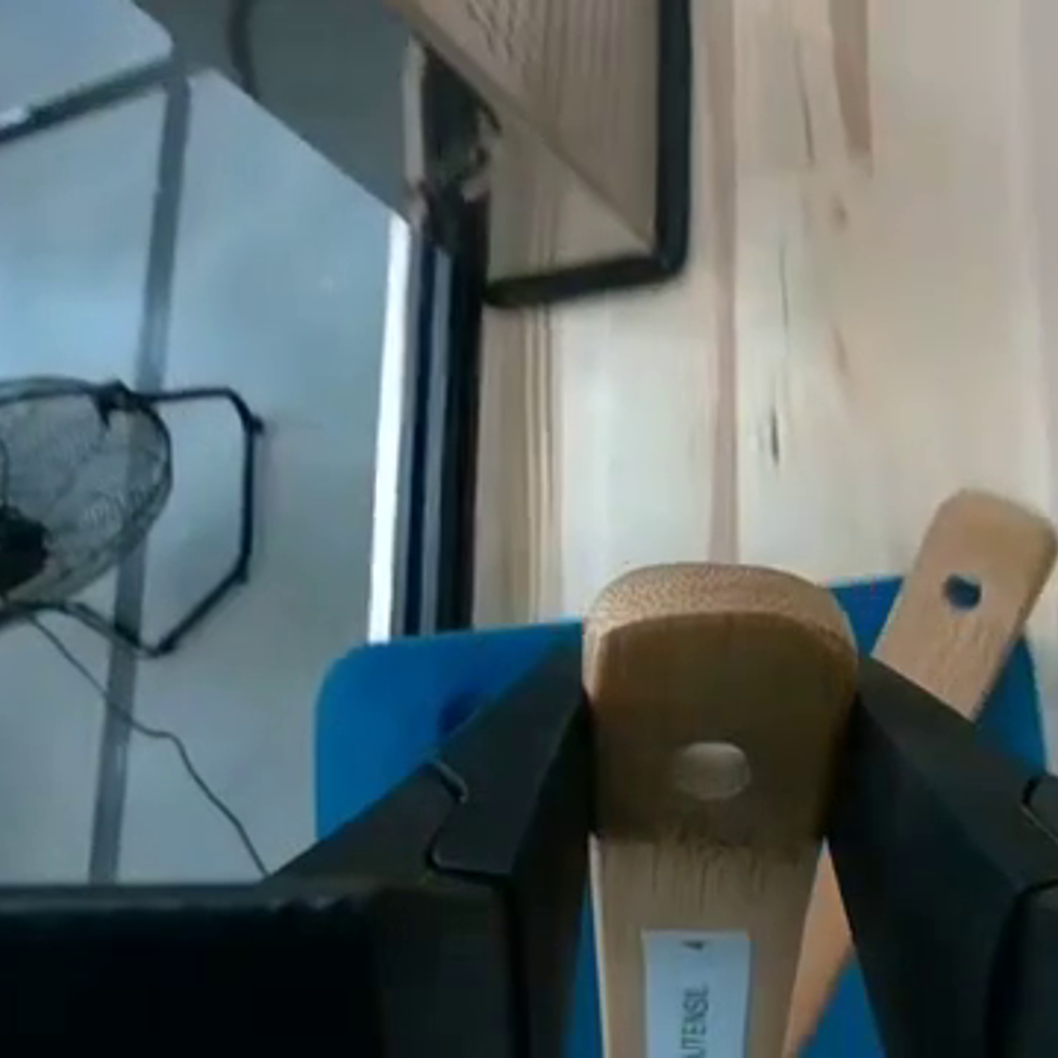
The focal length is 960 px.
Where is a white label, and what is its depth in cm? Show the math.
Position in the image: (697, 965)
Edges: (645, 994), (747, 994)
Size in the image = 747 - 645 = 102 px
Actual size ≈ 1.2 cm
Depth = focal length × actual size / size in the image = 960 × 1.2 / 102 = 11.3 cm
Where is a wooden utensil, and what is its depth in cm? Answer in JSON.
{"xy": [718, 642], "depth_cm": 8.5}
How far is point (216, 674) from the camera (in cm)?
157.2
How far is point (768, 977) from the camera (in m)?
0.10
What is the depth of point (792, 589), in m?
0.09
